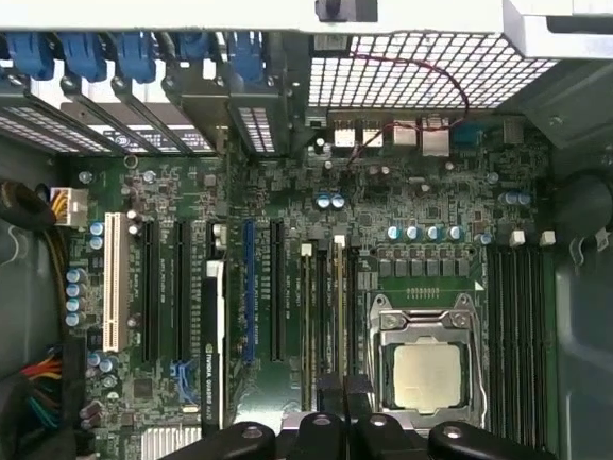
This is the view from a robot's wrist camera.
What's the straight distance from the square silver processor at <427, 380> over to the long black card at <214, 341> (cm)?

~14.4 cm

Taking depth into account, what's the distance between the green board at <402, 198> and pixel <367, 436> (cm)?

~19.5 cm

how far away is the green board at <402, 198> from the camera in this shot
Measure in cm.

~28.1 cm

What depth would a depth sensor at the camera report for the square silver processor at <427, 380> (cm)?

~26.7 cm

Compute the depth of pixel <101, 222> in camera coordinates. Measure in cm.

~27.3 cm

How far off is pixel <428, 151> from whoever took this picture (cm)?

~25.3 cm

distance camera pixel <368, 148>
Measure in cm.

~27.1 cm

